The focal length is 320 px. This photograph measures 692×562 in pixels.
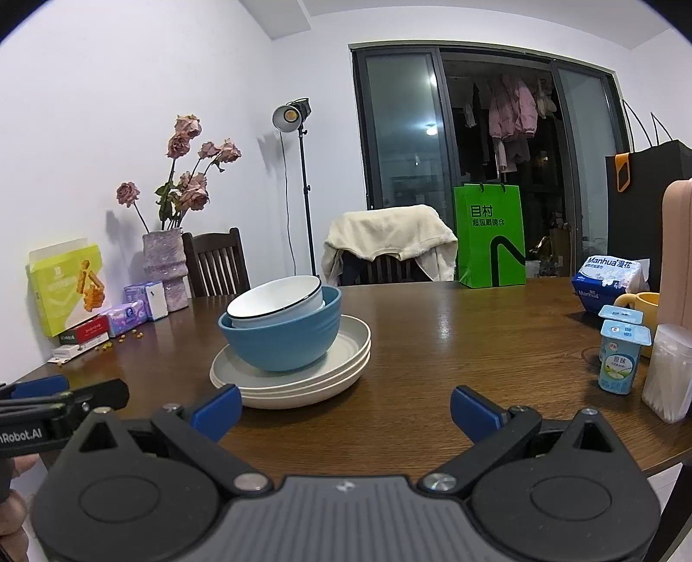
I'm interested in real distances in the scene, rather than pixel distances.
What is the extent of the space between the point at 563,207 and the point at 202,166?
163.70 inches

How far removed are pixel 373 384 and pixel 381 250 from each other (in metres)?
1.305

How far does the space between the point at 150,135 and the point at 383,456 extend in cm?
118.1

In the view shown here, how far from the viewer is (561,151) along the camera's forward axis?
3090 millimetres

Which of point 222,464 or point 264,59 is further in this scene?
point 264,59

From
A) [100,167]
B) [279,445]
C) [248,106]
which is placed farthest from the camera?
[248,106]

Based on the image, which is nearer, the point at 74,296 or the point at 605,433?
the point at 605,433

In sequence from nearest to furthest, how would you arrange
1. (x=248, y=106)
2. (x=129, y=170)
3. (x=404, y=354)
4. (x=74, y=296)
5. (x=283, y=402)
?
(x=283, y=402), (x=404, y=354), (x=74, y=296), (x=129, y=170), (x=248, y=106)

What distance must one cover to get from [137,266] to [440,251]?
1348 millimetres

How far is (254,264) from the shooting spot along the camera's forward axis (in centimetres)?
173.5

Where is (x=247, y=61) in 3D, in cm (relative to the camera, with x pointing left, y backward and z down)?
(62.1, -147.4, -156.1)

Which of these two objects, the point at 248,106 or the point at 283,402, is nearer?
the point at 283,402

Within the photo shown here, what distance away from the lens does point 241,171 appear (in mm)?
1556

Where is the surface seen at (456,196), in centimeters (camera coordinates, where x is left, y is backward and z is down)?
(-29.6, -80.0, -31.3)

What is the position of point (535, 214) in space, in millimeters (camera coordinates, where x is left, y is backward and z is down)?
(-2417, -3499, -1258)

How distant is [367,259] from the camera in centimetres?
159.5

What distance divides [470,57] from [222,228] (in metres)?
2.367

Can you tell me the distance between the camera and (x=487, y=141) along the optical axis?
284.0 cm

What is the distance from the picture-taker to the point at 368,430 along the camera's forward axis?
282 mm

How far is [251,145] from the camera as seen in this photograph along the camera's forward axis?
1.650 metres

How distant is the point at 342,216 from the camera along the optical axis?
160.9cm

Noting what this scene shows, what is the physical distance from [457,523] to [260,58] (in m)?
2.494

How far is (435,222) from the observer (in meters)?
1.537
